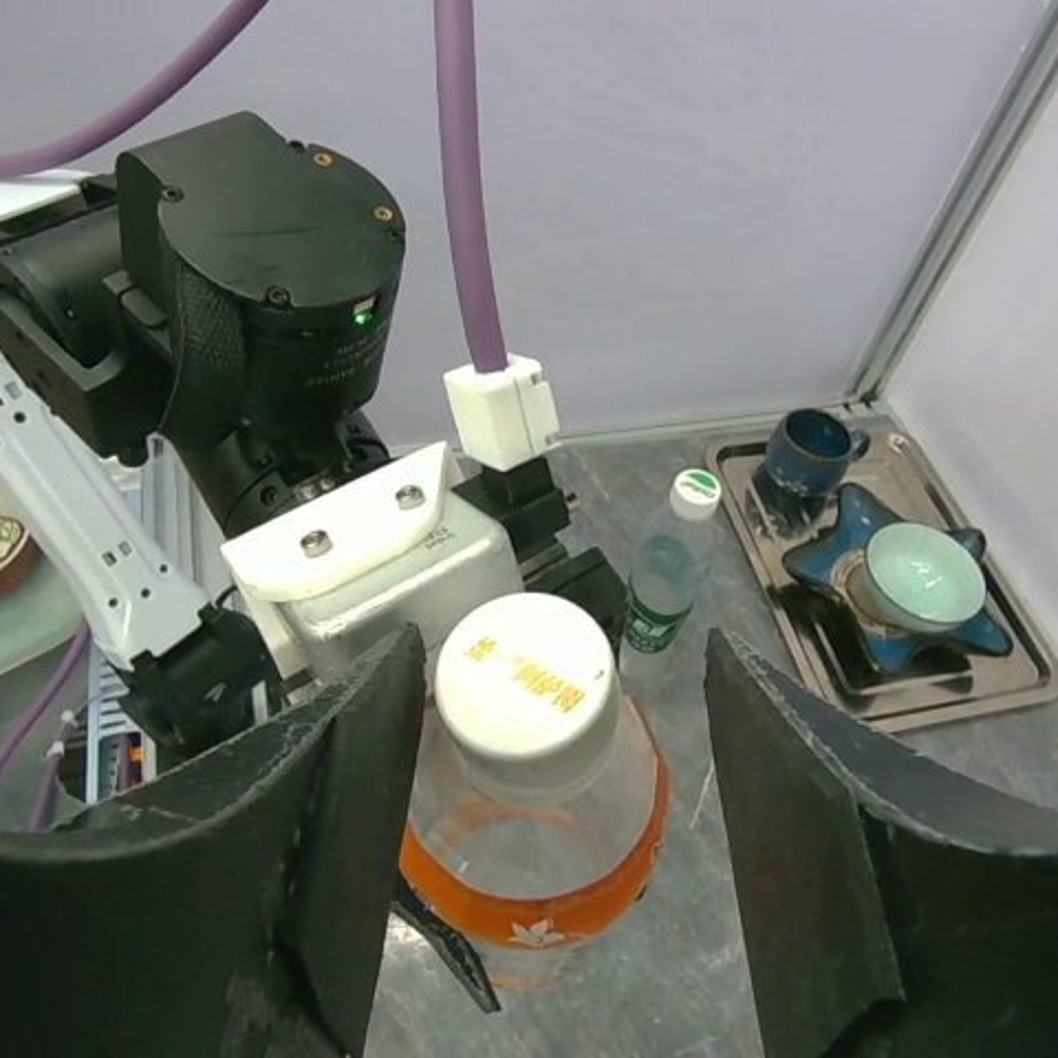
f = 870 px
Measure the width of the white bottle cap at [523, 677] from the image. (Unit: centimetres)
2.8 centimetres.

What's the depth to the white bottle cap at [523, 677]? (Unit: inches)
5.5 inches.

